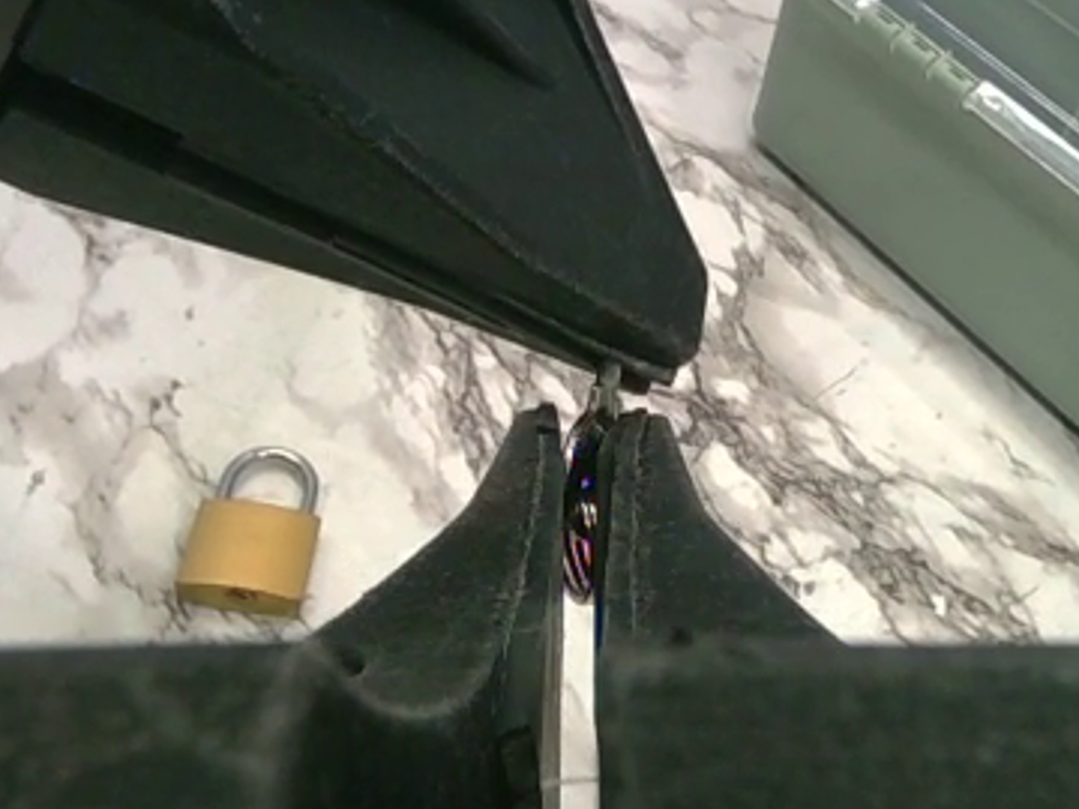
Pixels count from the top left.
By my estimate, the small brass padlock is 34.8 cm from the camera.
To grasp the small brass padlock, the gripper must open about 3.7 cm.
